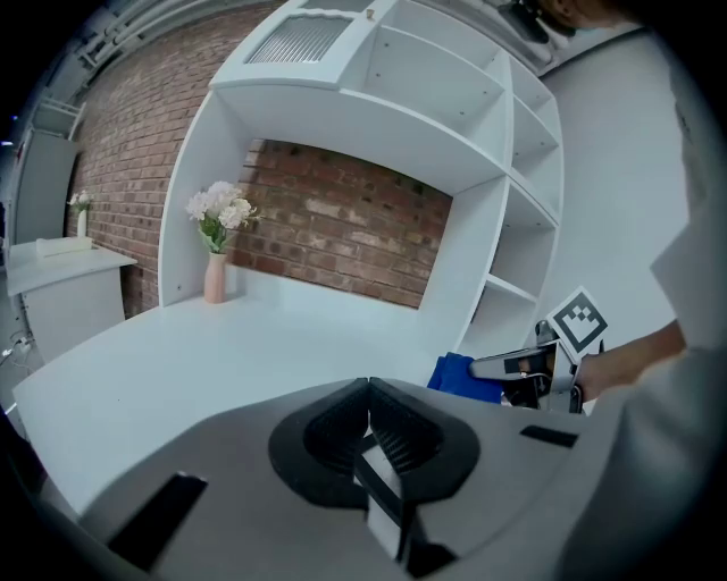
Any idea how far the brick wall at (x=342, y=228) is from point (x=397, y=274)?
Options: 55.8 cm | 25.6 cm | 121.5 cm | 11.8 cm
25.6 cm
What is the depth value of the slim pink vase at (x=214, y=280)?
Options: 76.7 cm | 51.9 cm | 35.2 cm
35.2 cm
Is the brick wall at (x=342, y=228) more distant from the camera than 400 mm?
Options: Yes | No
Yes
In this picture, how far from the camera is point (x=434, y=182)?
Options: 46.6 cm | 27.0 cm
46.6 cm
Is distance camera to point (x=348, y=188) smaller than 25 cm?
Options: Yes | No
No
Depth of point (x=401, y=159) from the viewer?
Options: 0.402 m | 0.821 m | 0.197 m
0.402 m
